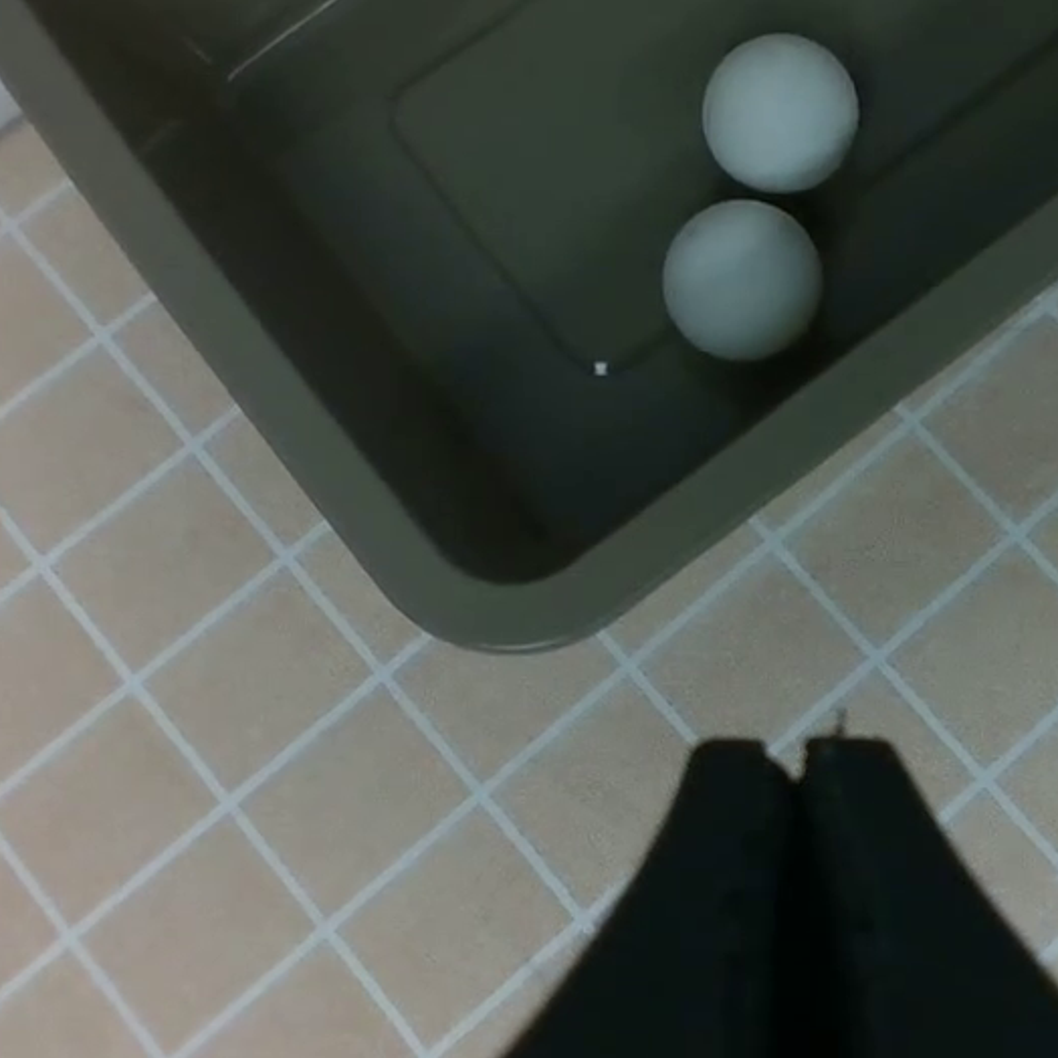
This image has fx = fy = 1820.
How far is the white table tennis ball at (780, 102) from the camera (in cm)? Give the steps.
True span ≈ 3.8 cm
Endpoints: (780, 35), (780, 192)
Apparent span = 192 - 35 = 157 px
Distance = focal length × true span / apparent span = 1820 × 3.8 / 157 = 44.1 cm
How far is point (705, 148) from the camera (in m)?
0.478
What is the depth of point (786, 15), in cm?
48.9
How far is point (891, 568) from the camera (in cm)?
45.7
